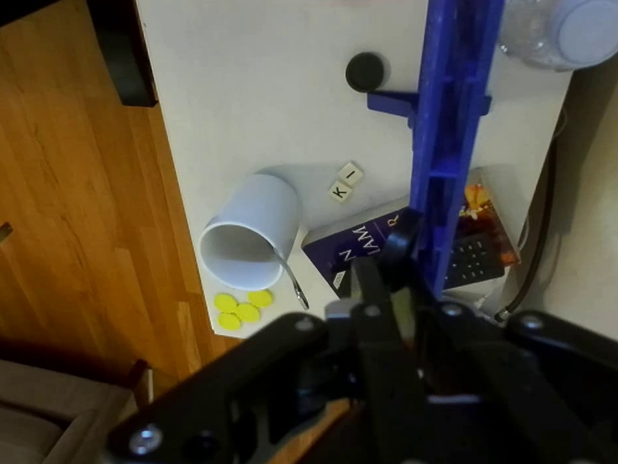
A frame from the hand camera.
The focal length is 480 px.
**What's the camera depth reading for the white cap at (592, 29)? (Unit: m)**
The range from the camera to the white cap at (592, 29) is 0.180 m.

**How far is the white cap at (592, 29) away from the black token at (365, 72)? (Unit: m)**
Straight-line distance, the white cap at (592, 29) to the black token at (365, 72): 0.233 m.

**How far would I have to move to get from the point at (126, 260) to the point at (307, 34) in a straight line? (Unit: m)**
The vector from the point at (126, 260) to the point at (307, 34) has a length of 1.326 m.

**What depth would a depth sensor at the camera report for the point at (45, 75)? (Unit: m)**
The point at (45, 75) sits 1.173 m from the camera.

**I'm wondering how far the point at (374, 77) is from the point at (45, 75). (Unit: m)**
The real-world distance between the point at (45, 75) and the point at (374, 77) is approximately 1.076 m.

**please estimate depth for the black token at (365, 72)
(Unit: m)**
The distance from the camera to the black token at (365, 72) comes out to 0.398 m.

